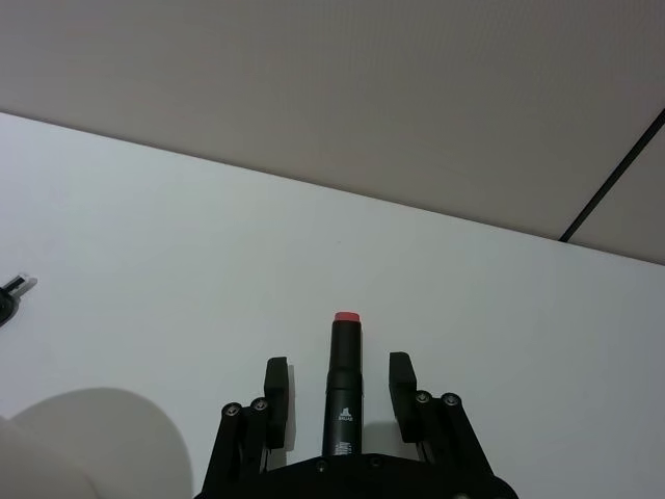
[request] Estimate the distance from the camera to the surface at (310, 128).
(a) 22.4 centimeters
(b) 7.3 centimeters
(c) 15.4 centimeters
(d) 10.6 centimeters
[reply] a
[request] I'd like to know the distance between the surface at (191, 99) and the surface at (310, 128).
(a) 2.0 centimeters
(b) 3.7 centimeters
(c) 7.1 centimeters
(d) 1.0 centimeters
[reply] c
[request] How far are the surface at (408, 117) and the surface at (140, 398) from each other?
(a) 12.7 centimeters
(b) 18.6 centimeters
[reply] b
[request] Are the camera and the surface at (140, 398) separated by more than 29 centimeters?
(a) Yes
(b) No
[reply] b
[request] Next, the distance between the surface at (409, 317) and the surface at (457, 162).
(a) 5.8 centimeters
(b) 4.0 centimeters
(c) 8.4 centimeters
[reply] c
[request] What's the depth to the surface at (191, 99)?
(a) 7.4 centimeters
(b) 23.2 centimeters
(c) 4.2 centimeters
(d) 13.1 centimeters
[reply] b
